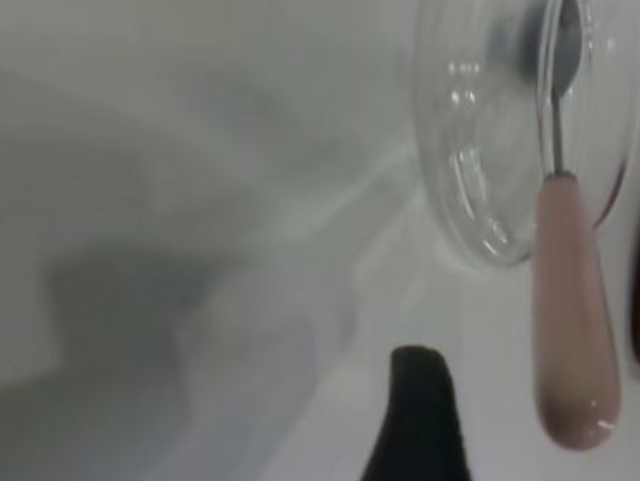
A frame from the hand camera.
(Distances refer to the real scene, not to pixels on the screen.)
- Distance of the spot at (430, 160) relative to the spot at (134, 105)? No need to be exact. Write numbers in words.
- eighty-nine millimetres
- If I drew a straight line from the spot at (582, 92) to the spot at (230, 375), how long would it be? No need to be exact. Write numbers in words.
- one hundred seventy-four millimetres
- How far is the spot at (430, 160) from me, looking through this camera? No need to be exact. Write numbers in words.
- one hundred ninety millimetres
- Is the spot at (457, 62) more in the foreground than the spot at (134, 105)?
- no
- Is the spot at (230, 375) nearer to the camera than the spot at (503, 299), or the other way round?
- the spot at (230, 375)
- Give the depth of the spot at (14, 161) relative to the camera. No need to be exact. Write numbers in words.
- one hundred two millimetres
